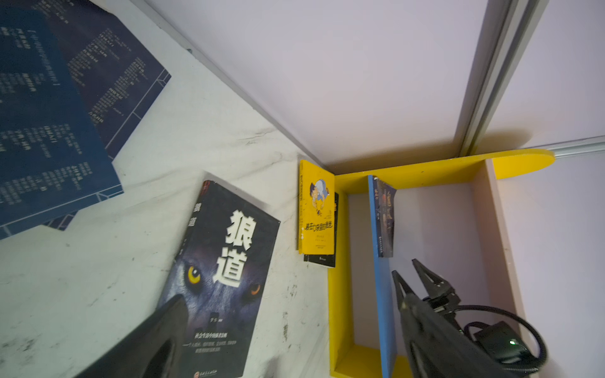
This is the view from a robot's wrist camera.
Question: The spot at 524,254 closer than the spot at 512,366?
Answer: no

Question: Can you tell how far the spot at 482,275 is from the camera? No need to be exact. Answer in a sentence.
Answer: From the lens, the spot at 482,275 is about 60 centimetres away.

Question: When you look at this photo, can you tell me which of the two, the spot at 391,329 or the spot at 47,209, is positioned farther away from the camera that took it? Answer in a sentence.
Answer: Of the spot at 391,329 and the spot at 47,209, the more distant from the viewpoint is the spot at 391,329.

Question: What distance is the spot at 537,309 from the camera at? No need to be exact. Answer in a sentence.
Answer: Measured from the camera, the spot at 537,309 is 55 centimetres away.

